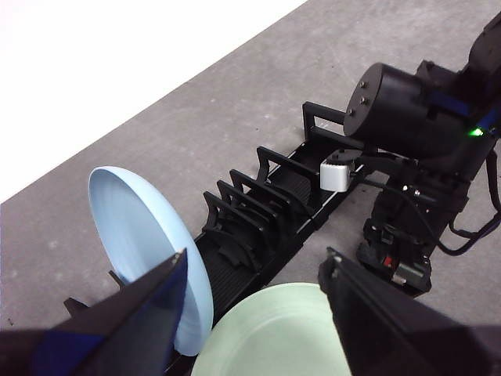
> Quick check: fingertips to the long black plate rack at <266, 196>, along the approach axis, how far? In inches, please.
10.9 inches
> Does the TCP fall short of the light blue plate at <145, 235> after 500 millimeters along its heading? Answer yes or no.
no
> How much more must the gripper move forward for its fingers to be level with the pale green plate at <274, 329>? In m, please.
0.192 meters
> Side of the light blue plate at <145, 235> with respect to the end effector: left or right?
left
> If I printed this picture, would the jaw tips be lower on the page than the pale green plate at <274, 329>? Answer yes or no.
no
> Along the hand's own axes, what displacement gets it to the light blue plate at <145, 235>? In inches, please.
left 4.7 inches, down 4.3 inches, forward 9.0 inches
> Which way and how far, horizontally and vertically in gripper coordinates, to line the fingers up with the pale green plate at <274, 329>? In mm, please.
right 19 millimeters, down 205 millimeters
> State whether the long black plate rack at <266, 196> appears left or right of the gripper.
right
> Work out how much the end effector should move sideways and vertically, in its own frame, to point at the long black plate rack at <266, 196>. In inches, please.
right 0.5 inches, down 3.3 inches
